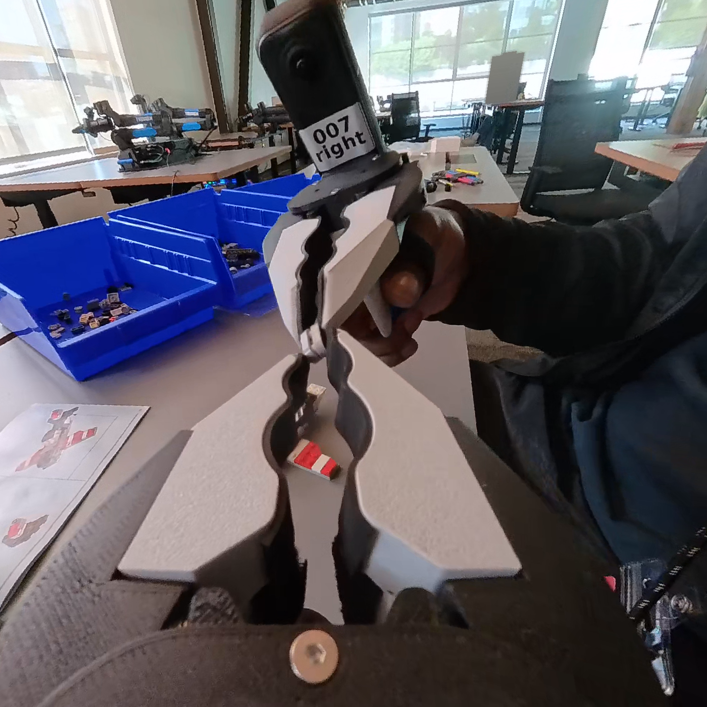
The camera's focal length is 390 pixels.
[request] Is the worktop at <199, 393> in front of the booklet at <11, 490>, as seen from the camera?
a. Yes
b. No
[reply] b
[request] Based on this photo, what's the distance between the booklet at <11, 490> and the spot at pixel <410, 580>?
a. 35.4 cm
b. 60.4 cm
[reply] a
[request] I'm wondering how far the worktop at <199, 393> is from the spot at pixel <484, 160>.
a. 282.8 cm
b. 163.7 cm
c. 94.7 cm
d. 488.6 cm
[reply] b
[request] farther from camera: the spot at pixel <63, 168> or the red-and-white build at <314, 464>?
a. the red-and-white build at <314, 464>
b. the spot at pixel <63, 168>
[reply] b
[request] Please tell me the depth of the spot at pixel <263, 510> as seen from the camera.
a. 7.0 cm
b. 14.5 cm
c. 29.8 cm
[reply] a
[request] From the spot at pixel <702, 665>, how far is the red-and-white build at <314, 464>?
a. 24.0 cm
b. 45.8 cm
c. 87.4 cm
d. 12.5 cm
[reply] a
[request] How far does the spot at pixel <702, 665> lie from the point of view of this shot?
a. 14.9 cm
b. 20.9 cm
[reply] b
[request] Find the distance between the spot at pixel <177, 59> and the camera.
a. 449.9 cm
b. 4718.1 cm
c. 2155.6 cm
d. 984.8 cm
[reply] a
